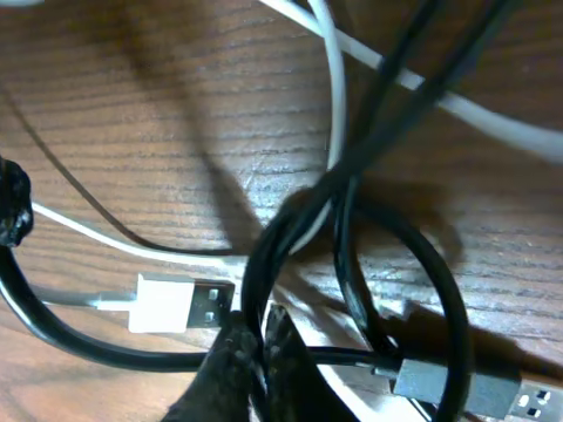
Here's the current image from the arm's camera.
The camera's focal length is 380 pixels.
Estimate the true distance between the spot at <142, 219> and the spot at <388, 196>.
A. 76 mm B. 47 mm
A. 76 mm
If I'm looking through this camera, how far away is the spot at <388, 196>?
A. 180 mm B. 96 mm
B. 96 mm
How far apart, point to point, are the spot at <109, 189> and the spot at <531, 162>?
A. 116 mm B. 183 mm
A. 116 mm
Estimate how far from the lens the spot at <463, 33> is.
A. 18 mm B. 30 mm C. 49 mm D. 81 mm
D. 81 mm
